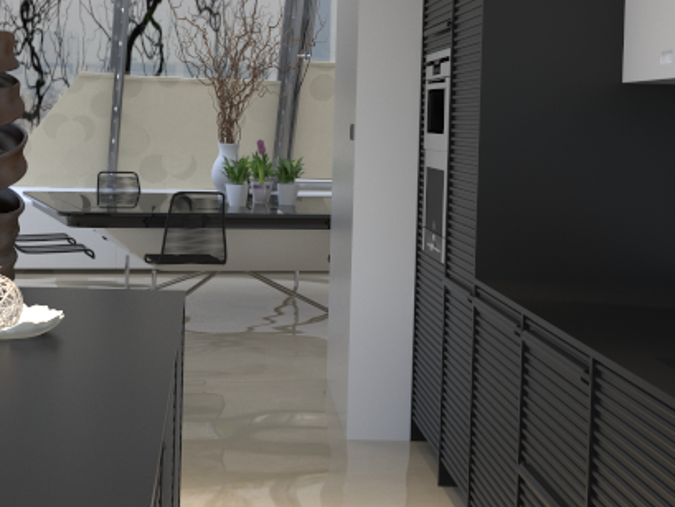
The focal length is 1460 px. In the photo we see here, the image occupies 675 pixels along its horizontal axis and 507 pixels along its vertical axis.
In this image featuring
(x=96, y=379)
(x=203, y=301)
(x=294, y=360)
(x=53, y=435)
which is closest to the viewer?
(x=53, y=435)

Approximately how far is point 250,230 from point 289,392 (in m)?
2.59

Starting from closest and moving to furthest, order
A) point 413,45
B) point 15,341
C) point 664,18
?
1. point 15,341
2. point 664,18
3. point 413,45

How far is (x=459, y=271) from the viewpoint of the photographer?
5294mm

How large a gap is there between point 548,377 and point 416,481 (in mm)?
1878

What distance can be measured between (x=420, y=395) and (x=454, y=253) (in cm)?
97

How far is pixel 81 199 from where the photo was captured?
10610mm

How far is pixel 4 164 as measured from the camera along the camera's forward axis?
26.2 ft

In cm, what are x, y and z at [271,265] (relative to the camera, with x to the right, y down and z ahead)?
(-46, 8, 1022)

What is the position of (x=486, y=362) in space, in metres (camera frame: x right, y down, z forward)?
(0.47, 0.35, 4.74)

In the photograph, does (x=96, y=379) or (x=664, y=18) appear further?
(x=664, y=18)

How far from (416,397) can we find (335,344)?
0.99m

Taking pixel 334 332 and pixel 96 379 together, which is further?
pixel 334 332

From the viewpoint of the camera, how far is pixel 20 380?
2763 mm

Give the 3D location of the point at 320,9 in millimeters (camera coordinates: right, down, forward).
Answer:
(-149, -2200, 13089)

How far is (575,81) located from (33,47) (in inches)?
331

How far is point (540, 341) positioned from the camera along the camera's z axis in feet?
12.9

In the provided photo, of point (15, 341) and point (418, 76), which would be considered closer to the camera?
point (15, 341)

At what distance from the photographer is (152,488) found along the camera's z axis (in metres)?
2.00

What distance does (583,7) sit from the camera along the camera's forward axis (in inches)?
192

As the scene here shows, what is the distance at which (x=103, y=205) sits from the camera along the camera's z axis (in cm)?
989

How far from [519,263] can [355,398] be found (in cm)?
164

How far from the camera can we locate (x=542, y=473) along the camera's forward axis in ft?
12.9
